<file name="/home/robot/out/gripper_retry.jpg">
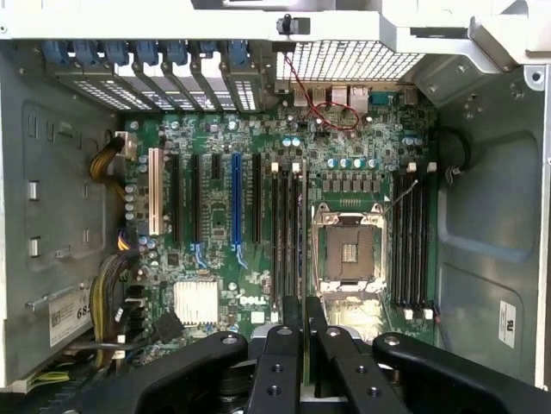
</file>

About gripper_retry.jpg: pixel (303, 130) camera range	346 mm
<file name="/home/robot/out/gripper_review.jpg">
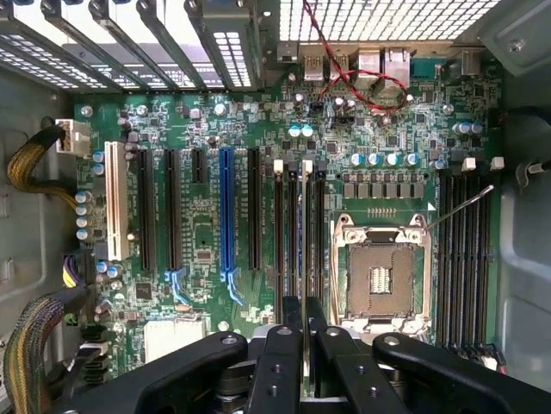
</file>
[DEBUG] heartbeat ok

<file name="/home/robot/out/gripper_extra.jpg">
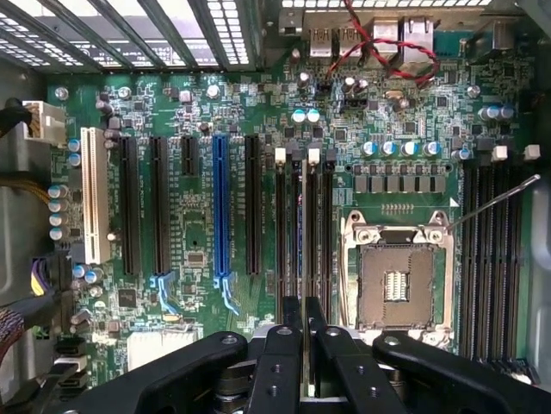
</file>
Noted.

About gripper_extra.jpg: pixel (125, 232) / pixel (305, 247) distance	117 mm
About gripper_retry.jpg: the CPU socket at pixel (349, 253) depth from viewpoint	350 mm
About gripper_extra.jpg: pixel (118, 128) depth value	221 mm
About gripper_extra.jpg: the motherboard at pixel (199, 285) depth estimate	230 mm
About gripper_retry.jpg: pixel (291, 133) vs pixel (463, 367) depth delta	259 mm
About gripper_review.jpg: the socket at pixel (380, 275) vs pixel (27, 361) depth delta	78 mm
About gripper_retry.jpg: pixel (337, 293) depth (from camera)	348 mm
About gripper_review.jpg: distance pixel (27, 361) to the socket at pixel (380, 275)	230 mm
